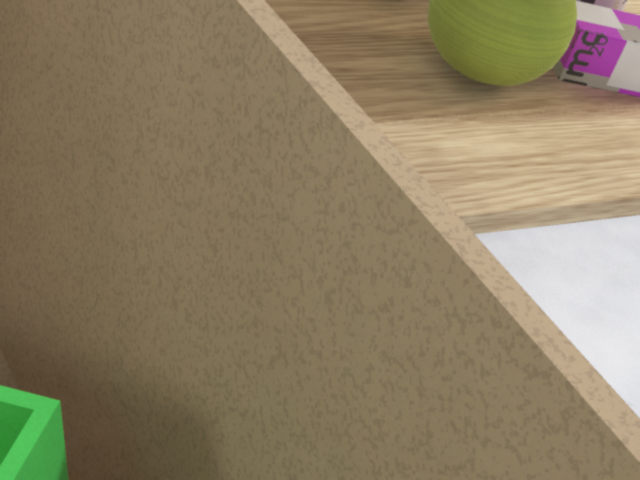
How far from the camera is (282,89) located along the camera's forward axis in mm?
225

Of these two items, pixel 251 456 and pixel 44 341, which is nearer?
pixel 251 456

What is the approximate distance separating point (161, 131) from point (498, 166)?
297mm

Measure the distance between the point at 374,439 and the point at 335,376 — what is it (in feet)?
0.048

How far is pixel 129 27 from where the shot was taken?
0.906 ft

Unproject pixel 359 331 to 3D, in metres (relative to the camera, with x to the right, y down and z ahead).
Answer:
(0.007, 0.016, 0.212)

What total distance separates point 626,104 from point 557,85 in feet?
0.125

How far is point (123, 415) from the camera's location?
30.3 cm

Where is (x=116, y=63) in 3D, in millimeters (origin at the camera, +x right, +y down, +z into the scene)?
(-47, -41, 284)

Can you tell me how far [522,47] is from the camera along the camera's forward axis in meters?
0.565

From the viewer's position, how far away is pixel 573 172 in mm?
557

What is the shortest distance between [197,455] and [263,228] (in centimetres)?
6.3

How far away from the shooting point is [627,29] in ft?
2.070

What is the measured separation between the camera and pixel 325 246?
21.8cm

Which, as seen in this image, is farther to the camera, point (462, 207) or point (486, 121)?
point (486, 121)

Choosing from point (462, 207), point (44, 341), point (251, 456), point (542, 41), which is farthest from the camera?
point (542, 41)

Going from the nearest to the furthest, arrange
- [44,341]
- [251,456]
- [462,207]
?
[251,456] < [44,341] < [462,207]

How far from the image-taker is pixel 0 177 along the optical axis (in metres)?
0.361

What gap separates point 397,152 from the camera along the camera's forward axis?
0.677ft

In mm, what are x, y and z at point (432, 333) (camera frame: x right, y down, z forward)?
(18, 15, 195)

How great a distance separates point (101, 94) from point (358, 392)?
116mm

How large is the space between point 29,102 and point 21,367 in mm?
82
